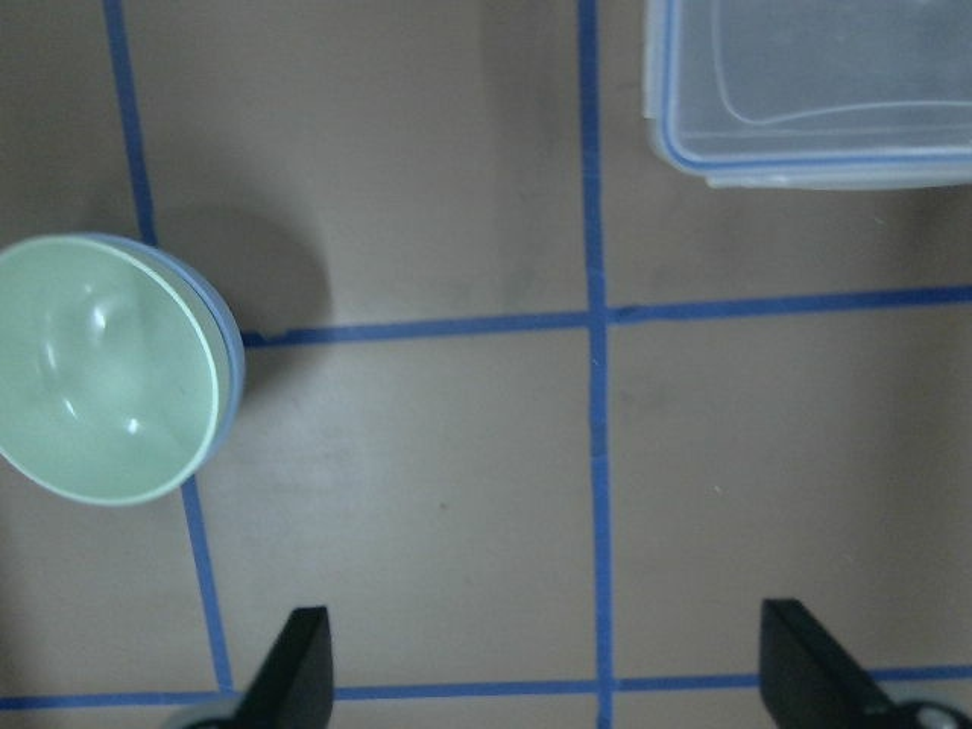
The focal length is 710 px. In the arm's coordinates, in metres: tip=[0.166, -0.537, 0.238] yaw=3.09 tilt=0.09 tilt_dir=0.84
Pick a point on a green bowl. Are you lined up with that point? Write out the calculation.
Green bowl: pixel (113, 348)
Going straight down, the gripper lands at: (534, 389)
Offset right in the picture ≈ -0.238 m
Offset up in the picture ≈ 0.027 m
Picture right, in the arm's axes = (cos(yaw), sin(yaw)) = (cos(3.09), sin(3.09)) = (-0.999, 0.052)
Picture up, in the arm's axes = (-sin(yaw), cos(yaw)) = (-0.052, -0.999)
Move = offset right × picture right + offset up × picture up = -0.238 × (-0.999, 0.052) + 0.027 × (-0.052, -0.999) = (0.236, -0.039) m
Target = tip + move = (0.166, -0.537) + (0.236, -0.039) = (0.402, -0.576) m
Length of the move = √(0.236² + (-0.039)²) = 0.239 m
Lined up (within 0.02 m)? 0.239 ≥ 0.02, so no
